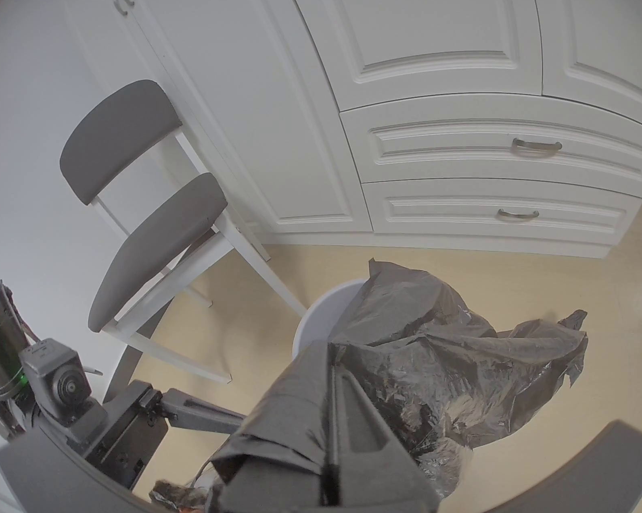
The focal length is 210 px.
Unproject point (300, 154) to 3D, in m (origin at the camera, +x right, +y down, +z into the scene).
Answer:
(-0.052, -0.260, 0.504)

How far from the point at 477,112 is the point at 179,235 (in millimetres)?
564

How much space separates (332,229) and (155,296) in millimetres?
537

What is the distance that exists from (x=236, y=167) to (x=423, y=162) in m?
0.53

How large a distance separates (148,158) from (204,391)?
956 millimetres

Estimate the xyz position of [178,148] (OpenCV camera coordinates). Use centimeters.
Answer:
(-49.4, -37.9, 59.1)

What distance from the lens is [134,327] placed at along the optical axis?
31.9 cm

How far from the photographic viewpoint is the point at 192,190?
445 millimetres

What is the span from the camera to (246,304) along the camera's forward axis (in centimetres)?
74.8

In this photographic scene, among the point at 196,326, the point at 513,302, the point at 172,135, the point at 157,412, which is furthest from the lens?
the point at 196,326

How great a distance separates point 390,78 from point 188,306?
43.27 inches

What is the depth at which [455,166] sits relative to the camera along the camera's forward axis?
1.258 feet

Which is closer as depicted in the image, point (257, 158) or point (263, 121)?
point (263, 121)

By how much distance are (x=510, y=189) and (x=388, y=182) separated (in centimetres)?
29.2

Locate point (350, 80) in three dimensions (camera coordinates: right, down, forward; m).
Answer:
(0.056, -0.336, 0.326)

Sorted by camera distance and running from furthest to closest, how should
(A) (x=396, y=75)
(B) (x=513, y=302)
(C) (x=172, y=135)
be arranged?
(C) (x=172, y=135)
(B) (x=513, y=302)
(A) (x=396, y=75)

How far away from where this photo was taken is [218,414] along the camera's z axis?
0.11m

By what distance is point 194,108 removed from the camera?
458 mm

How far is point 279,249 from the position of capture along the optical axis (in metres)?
0.89

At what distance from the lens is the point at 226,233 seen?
0.35 metres

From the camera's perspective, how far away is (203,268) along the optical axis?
353 mm

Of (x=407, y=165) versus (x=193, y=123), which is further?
(x=193, y=123)

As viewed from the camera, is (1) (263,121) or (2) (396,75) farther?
(1) (263,121)
